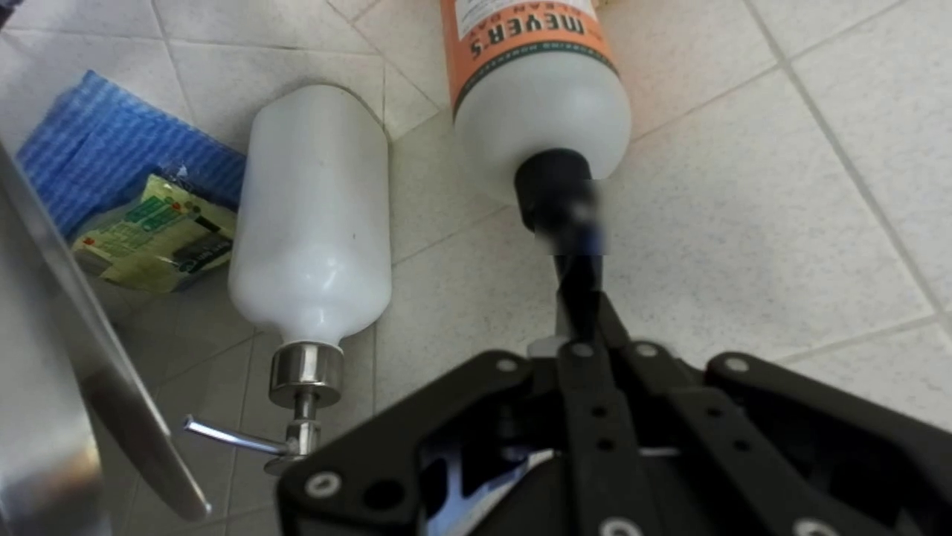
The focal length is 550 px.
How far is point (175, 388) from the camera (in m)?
0.386
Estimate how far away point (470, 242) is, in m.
0.273
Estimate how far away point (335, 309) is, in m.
0.250
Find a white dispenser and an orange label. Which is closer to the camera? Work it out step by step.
White dispenser: pixel (312, 215), depth ~ 25.2 cm
Orange label: pixel (532, 33), depth ~ 19.0 cm
Comparison: 19.0 < 25.2
Closer: orange label
